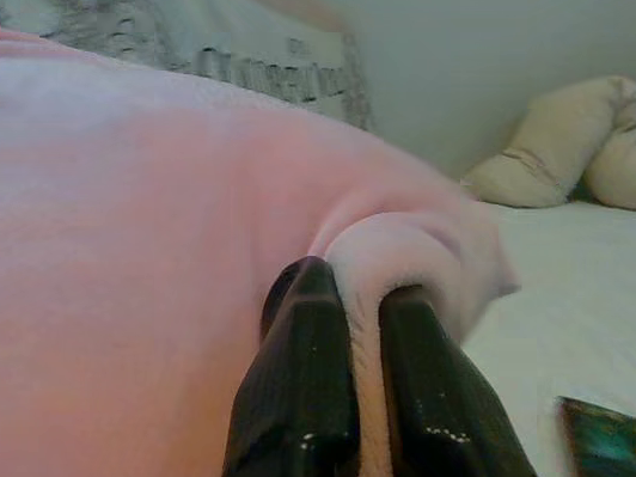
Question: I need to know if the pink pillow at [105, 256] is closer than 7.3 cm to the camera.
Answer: Nope

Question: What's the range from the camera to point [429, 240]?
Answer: Close to 9.6 cm.

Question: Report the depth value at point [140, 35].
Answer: 37.6 cm, roughly.

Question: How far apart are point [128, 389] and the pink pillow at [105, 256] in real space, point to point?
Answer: About 3.3 cm apart.

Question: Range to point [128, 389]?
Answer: About 8.5 cm.

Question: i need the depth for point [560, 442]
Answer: 36.6 cm, roughly.

